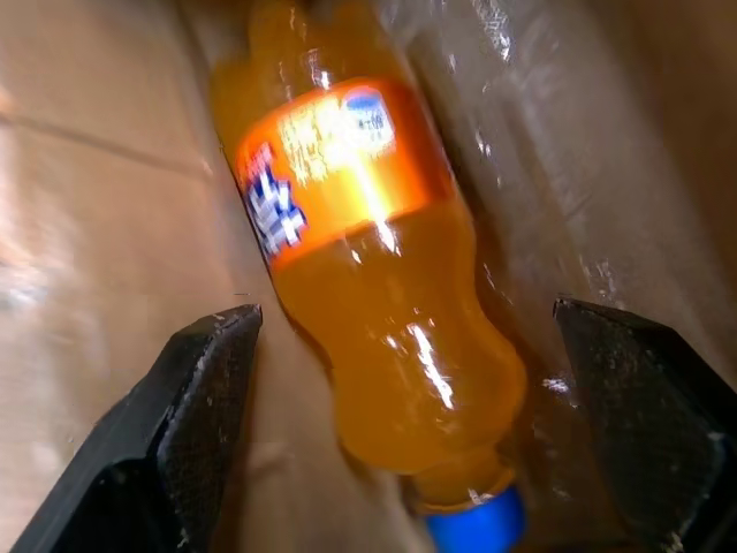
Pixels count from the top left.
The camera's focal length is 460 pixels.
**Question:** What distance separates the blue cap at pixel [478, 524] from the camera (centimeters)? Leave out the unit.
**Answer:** 11.4

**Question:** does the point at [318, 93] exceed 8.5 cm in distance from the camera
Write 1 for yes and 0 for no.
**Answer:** 1

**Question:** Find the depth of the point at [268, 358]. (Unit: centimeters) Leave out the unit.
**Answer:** 11.7

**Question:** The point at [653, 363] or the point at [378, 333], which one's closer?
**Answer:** point at [653, 363]

